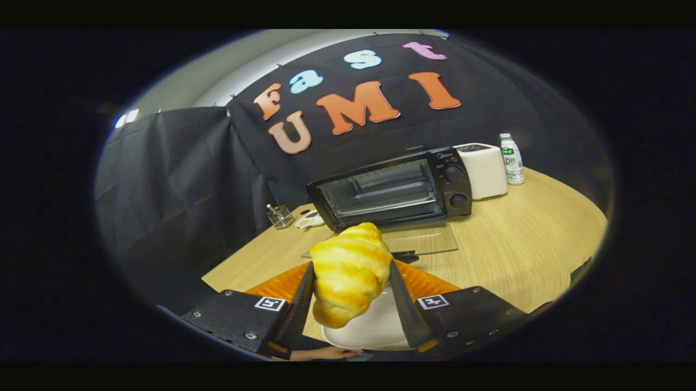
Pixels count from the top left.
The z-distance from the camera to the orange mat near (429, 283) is 95 mm.
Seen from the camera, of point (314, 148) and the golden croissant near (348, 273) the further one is point (314, 148).
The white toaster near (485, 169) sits 344 mm from the camera.
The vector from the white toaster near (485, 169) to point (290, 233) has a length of 694 mm.
